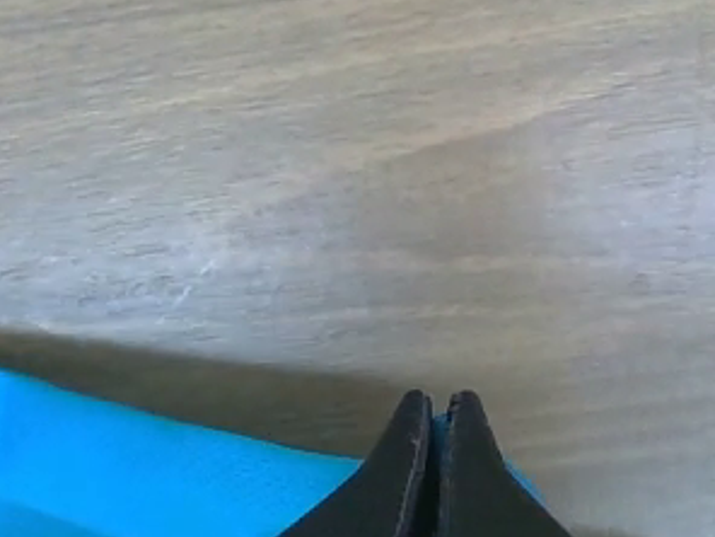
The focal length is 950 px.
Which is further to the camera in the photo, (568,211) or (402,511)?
(568,211)

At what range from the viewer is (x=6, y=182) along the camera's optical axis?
0.718 ft

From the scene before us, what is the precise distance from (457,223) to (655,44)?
57 mm

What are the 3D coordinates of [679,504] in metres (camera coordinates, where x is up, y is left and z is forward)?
(-0.052, -0.071, 0.201)

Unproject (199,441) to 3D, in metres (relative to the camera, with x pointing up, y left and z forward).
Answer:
(-0.038, 0.034, 0.212)

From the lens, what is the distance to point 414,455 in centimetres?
11.4

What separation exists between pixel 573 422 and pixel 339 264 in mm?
62

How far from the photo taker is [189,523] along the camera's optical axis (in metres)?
0.212

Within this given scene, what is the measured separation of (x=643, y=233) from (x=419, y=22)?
6.6cm

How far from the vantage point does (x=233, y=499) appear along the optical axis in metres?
0.210

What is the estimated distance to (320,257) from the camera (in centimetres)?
21.0

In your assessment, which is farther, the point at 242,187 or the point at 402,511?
the point at 242,187

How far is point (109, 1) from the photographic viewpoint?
0.214m

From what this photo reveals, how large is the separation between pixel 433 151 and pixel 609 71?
0.042m

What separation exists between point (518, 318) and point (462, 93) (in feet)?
0.164

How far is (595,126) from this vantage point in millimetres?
201

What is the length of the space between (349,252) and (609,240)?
0.186 ft

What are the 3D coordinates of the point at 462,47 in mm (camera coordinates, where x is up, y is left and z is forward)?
(47, -23, 204)

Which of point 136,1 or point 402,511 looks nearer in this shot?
point 402,511

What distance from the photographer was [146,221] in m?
0.215

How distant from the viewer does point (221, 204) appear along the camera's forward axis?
0.212m
